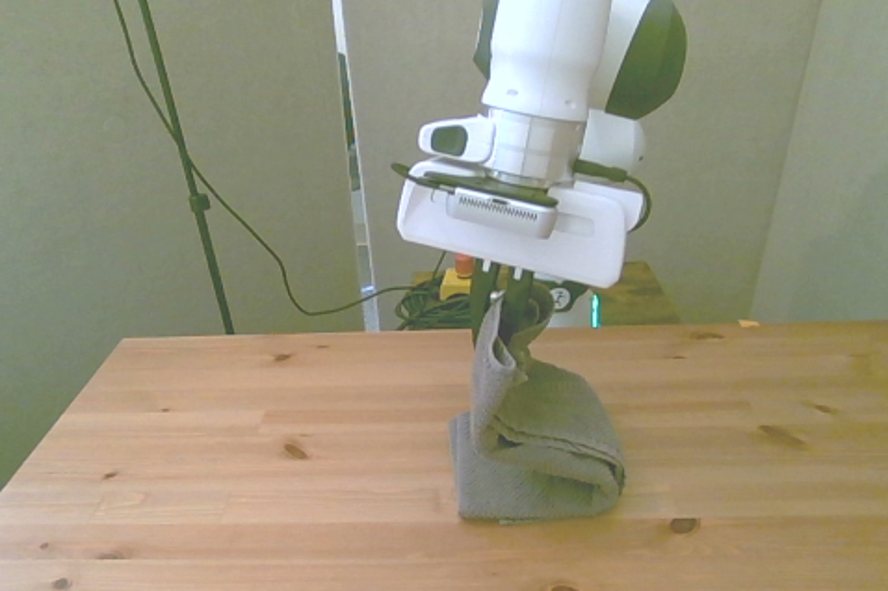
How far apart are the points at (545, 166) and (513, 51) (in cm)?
8.7
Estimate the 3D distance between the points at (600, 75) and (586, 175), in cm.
9.6
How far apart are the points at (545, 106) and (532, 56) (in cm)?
3.7
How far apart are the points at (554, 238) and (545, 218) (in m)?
0.019
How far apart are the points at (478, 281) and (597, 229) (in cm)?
11.5
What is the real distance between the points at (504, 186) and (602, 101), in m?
0.136
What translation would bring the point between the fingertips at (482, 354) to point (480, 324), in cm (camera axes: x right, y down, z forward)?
-0.3, -2.6, -2.2
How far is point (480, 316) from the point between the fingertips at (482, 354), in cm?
4.1
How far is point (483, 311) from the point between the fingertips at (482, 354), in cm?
4.7
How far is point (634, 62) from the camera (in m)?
0.609
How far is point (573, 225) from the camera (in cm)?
60.1
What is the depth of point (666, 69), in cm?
61.4
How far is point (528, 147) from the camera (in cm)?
56.3
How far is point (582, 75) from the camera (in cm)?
55.3
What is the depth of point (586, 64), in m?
0.548
